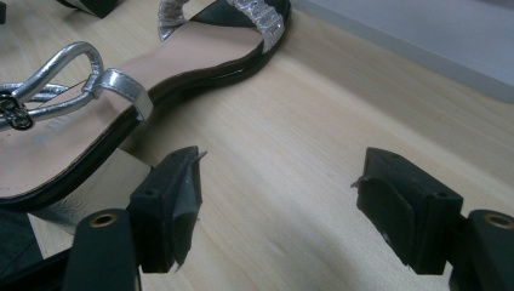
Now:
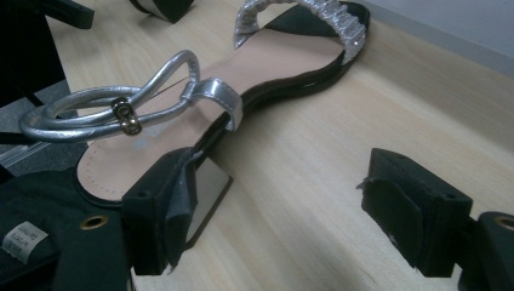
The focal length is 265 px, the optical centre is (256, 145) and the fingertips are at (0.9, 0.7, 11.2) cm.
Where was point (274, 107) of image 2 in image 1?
[200, 97]
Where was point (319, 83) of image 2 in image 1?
[241, 71]
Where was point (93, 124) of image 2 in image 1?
out of view
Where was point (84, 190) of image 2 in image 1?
out of view
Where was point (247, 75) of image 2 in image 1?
[168, 66]
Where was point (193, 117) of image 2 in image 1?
[101, 109]
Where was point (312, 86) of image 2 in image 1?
[233, 75]
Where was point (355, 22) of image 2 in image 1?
[272, 12]
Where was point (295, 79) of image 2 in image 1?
[216, 69]
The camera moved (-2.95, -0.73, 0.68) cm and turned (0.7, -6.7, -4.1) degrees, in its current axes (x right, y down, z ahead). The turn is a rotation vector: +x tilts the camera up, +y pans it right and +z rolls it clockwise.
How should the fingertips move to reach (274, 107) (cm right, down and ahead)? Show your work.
Same point in image 1: (200, 97)
Lens distortion: small
Without the rotation = (200, 97) rotated by (-0.7, 6.7, 4.1) degrees = (235, 98)
Shift in x = 235 − 274 = -39 px
Pixels from centre = 235 − 256 = -21 px
Depth = (focal length × move right − pixels from centre × move ahead) ÷ shift = (265 × (-2.95) − (-21) × 0.68) ÷ (-39) = (-781.75 − (-14.28)) ÷ (-39) = -767.47 ÷ (-39) = 19.7 cm
Right of the camera = (x − centre x) × depth ÷ focal length = (274 − 256) × 19.7 ÷ 265 = 1.3 cm
Down from the camera = (y − centre y) × depth ÷ focal length = (107 − 145) × 19.7 ÷ 265 = -2.8 cm
From the fingertips = (right, down, depth) − fingertips = (1.3, -2.8, 19.7) − (0.9, 0.7, 11.2) = (0.4, -3.5, 8.5) cm
If I closed now, would that point be between the fingertips? no
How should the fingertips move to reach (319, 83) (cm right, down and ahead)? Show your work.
Same point in image 1: (241, 71)
Lens distortion: small
Without the rotation = (241, 71) rotated by (-0.7, 6.7, 4.1) degrees = (277, 75)
Shift in x = 277 − 319 = -42 px
Pixels from centre = 277 − 256 = 21 px
Depth = (focal length × move right − pixels from centre × move ahead) ÷ shift = (265 × (-2.95) − 21 × 0.68) ÷ (-42) = (-781.75 − 14.28) ÷ (-42) = -796.03 ÷ (-42) = 19.0 cm
Right of the camera = (x − centre x) × depth ÷ focal length = (319 − 256) × 19.0 ÷ 265 = 4.5 cm
Down from the camera = (y − centre y) × depth ÷ focal length = (83 − 145) × 19.0 ÷ 265 = -4.4 cm
From the fingertips = (right, down, depth) − fingertips = (4.5, -4.4, 19.0) − (0.9, 0.7, 11.2) = (3.6, -5.1, 7.8) cm
If I closed now, would that point be between the fingertips? no
